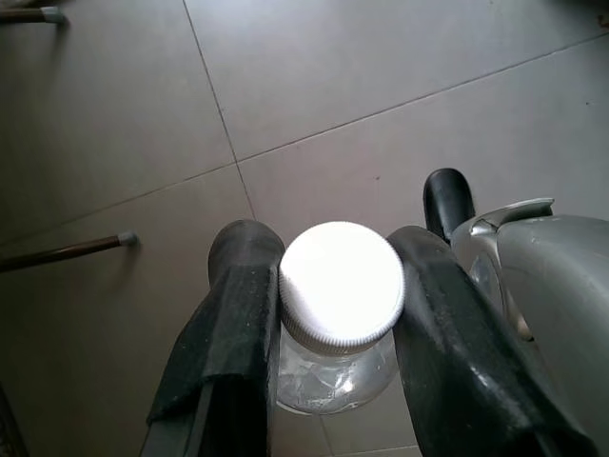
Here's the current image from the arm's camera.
Q1. Would you say the point at x=84, y=109 or the tiled floor @ x=362, y=86 is farther from the camera?
A1. The point at x=84, y=109

Q2. Going by depth from the camera, is the point at x=248, y=177 the nearer one relative to the point at x=12, y=145?
A2. Yes

Q3. Find how much deeper the point at x=267, y=155 is than the point at x=317, y=331 in this image.
A3. 597 millimeters

Q4. Which is farther from the spot the photo was taken from, the point at x=317, y=432 or the point at x=419, y=236?
A4. The point at x=317, y=432

Q5. Distance from the point at x=267, y=155 to the tiled floor @ x=362, y=86?
A5. 194 millimeters

